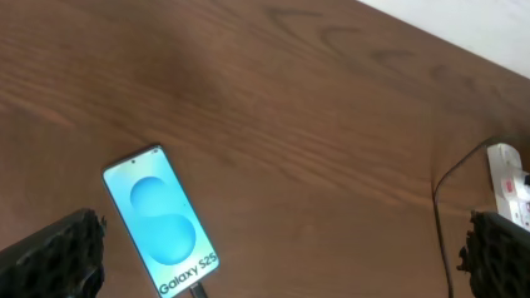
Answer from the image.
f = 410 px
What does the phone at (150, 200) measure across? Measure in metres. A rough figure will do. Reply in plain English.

For the phone at (150, 200), the width is 0.07 metres.

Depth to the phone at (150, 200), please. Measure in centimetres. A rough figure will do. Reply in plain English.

The phone at (150, 200) is at a depth of 42 centimetres.

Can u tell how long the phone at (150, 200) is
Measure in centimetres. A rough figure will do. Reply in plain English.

From one end to the other, the phone at (150, 200) is roughly 15 centimetres.

